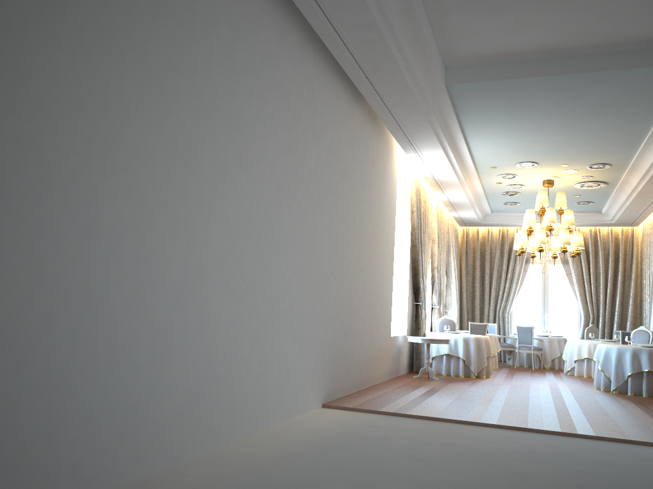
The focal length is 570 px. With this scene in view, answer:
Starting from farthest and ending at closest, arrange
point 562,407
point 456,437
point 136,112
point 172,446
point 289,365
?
point 562,407
point 289,365
point 456,437
point 172,446
point 136,112

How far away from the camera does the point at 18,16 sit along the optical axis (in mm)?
2803

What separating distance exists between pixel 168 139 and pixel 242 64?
1351 mm

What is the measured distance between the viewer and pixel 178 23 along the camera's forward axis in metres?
4.06

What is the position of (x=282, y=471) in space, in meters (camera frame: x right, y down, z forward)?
(-0.32, 1.63, 4.05)

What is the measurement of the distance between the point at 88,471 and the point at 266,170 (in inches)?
120

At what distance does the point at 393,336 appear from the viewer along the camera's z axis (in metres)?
10.4

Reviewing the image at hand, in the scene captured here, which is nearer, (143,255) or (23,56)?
(23,56)

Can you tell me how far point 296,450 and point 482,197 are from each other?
10968mm

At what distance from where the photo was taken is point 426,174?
1157cm

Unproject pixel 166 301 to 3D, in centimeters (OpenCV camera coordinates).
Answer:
(-112, 40, 395)

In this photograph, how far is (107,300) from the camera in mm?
3408

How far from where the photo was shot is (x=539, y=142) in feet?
32.8

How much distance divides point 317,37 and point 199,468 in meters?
4.87

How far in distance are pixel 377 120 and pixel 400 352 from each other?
4512mm

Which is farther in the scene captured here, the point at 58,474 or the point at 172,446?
the point at 172,446

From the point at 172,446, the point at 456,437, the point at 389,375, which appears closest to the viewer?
the point at 172,446

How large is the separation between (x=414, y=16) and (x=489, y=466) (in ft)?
14.6

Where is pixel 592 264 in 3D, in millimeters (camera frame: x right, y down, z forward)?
(7648, 578, 16284)

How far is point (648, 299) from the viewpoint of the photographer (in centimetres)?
1483

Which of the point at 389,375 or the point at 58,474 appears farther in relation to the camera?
the point at 389,375

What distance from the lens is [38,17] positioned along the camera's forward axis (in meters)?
2.91

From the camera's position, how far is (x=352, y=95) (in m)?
7.91
